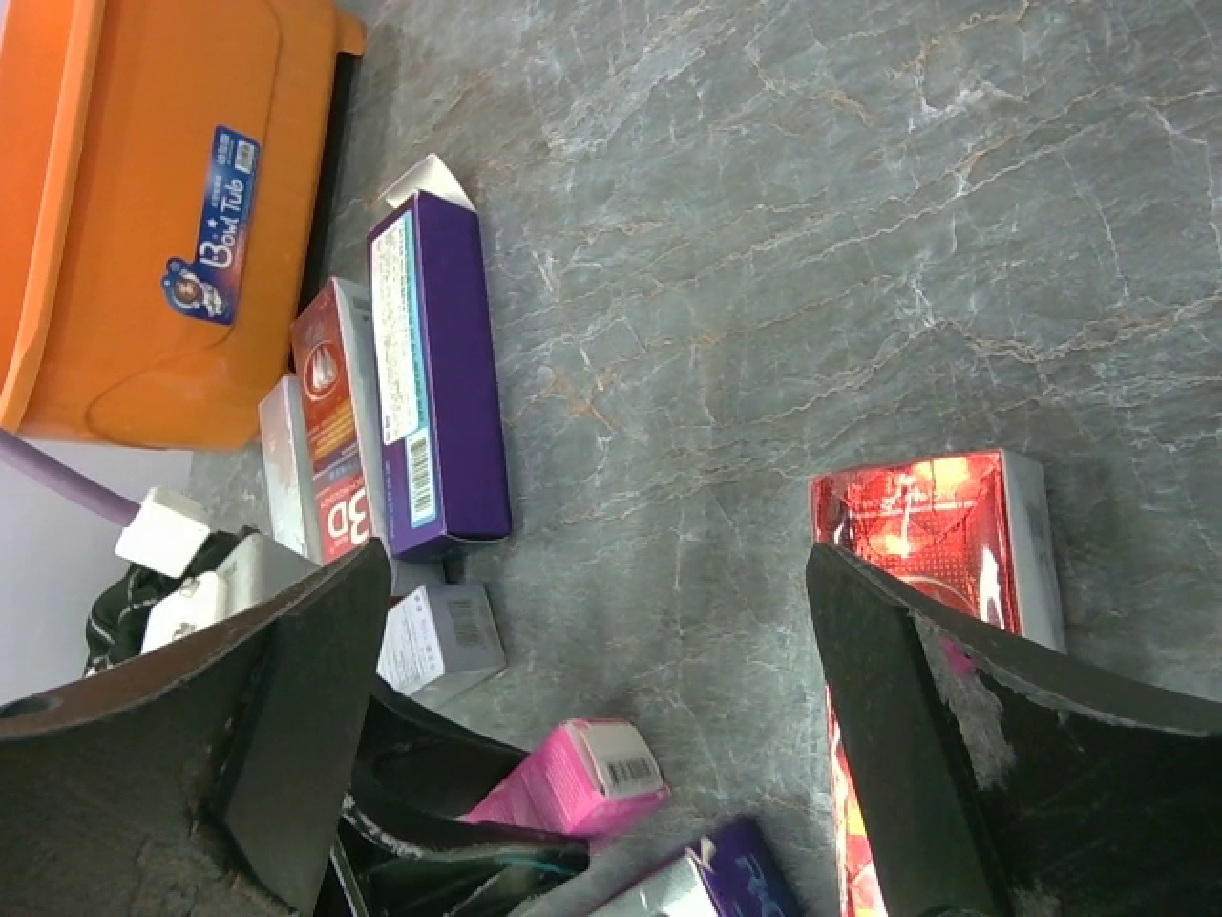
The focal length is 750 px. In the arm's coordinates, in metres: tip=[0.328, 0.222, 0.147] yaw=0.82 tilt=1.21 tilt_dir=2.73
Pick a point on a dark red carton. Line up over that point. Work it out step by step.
Dark red carton: pixel (934, 526)
Where the gripper would land: (867, 588)
Gap right in the image ≈ 0.037 m
Gap up in the image ≈ 0.014 m
Image right, in the arm's axes = (cos(yaw), sin(yaw)) = (cos(0.82), sin(0.82)) = (0.682, 0.731)
Image up, in the arm's axes = (-sin(yaw), cos(yaw)) = (-0.731, 0.682)
Move = gap right · image right + gap up · image up = 0.037 · (0.682, 0.731) + 0.014 · (-0.731, 0.682) = (0.015, 0.037) m
New position = tip + move = (0.328, 0.222) + (0.015, 0.037) = (0.343, 0.259) m
Length of the move = √(0.015² + 0.037²) = 0.040 m
Lined up to begin with (within 0.02 m)? 0.040 ≥ 0.02, so no
